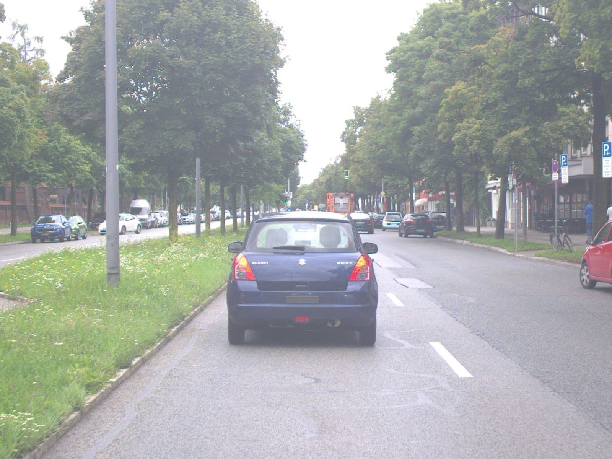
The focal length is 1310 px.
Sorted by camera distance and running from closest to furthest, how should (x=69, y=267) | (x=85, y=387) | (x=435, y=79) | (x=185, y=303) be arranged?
(x=85, y=387), (x=185, y=303), (x=69, y=267), (x=435, y=79)

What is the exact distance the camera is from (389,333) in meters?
16.3

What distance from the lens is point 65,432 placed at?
8280mm

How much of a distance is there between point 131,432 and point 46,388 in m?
0.67

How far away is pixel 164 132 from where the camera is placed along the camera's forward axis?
127ft

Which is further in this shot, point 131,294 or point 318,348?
point 131,294

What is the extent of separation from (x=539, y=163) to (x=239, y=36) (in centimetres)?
1745

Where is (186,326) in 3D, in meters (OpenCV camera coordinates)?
(-1.45, 1.16, 15.90)

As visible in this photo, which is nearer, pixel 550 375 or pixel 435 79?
pixel 550 375

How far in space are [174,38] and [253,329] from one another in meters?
27.5

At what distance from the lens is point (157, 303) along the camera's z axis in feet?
53.9

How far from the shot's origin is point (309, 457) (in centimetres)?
801

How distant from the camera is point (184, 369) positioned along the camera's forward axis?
12.4 m

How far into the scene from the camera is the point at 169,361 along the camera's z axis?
42.5 feet

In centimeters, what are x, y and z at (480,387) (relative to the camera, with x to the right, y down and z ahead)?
(151, 136, 1135)

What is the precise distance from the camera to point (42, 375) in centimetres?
948

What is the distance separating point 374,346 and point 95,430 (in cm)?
565

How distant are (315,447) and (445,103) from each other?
59.1m

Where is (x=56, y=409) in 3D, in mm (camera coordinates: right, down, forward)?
(-1593, 1138, 8394)

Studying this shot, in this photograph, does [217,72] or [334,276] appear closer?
[334,276]

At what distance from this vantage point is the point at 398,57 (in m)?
75.8

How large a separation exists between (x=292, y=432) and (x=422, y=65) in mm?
68605

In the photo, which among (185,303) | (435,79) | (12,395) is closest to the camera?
(12,395)
